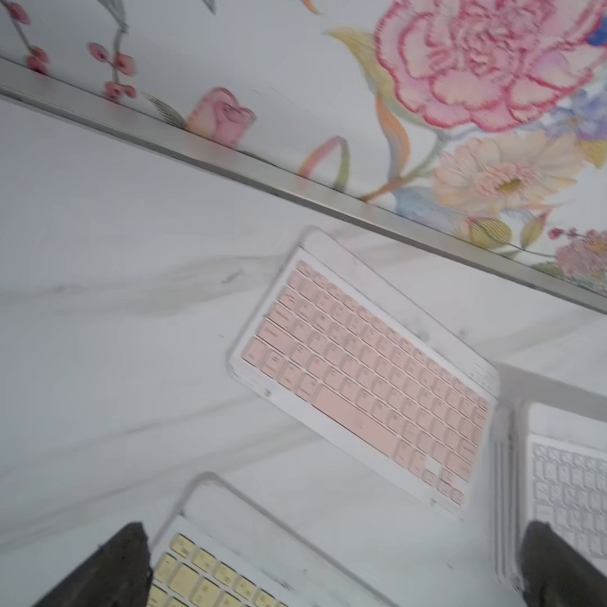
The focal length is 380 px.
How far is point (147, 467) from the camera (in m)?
0.253
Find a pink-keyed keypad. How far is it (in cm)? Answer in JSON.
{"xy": [321, 344], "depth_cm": 32.2}
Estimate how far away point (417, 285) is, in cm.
38.4
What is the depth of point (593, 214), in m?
0.412
